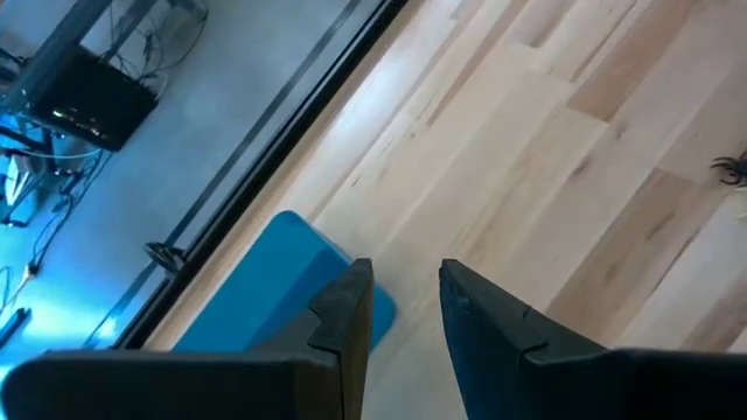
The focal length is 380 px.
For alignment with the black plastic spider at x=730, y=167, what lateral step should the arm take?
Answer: Right: 22.4 cm.
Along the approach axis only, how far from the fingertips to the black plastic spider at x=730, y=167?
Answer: 14.8 cm.
